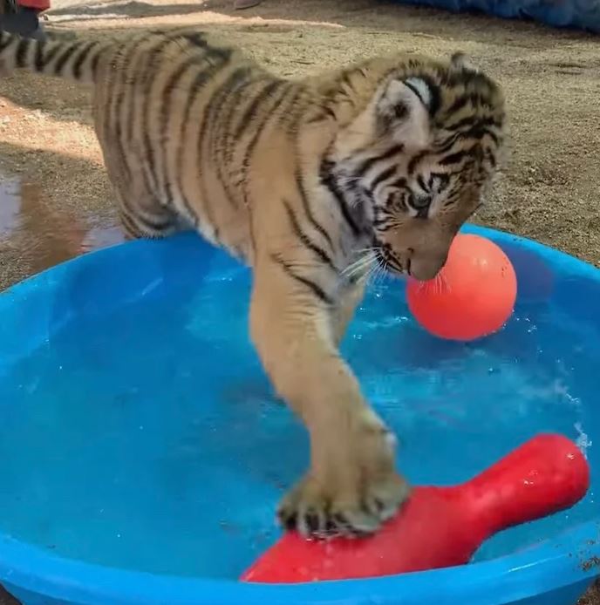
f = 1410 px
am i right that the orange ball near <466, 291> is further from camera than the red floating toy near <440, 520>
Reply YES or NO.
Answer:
YES
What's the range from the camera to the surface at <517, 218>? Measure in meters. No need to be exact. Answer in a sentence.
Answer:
From where the picture was taken, the surface at <517, 218> is about 2.18 meters away.
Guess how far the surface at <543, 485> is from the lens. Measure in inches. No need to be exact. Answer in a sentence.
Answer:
The surface at <543, 485> appears at a camera distance of 49 inches.
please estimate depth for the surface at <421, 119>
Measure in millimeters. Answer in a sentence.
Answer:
In this image, the depth of the surface at <421, 119> is roughly 1384 millimeters.
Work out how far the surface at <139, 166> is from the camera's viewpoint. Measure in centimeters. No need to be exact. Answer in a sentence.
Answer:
The range from the camera to the surface at <139, 166> is 191 centimeters.
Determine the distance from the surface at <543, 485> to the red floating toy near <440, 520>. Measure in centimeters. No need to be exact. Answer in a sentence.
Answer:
The distance from the surface at <543, 485> to the red floating toy near <440, 520> is 10 centimeters.
